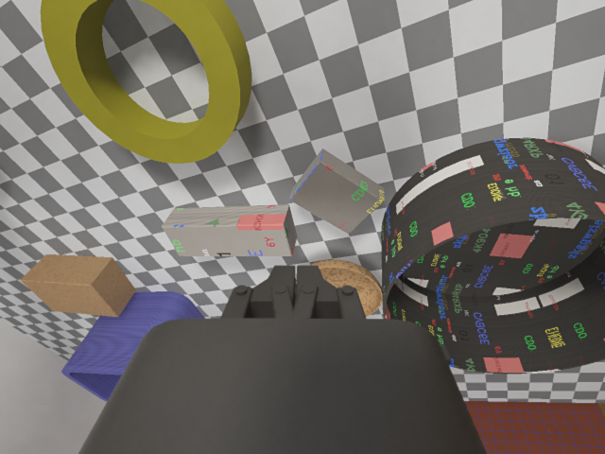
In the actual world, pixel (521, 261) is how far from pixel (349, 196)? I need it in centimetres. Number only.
15.1
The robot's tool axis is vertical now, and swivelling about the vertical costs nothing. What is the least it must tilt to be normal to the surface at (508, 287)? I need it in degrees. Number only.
0
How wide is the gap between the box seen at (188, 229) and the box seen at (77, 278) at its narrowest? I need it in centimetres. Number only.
10.9
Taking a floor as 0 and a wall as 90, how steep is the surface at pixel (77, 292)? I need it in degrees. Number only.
0
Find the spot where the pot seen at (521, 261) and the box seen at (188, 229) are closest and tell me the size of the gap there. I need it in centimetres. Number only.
7.1
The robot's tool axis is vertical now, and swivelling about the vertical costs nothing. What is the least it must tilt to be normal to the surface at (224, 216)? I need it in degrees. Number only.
90
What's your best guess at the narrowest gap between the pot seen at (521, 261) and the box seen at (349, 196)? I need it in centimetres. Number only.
1.0
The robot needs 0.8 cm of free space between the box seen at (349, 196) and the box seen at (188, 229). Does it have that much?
Yes
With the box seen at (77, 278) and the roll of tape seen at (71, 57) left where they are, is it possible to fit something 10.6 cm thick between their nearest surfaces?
Yes
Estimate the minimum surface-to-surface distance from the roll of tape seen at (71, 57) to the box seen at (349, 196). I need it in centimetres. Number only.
5.5
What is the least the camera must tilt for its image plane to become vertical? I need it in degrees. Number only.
47
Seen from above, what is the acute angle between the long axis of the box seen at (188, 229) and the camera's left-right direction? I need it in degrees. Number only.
10
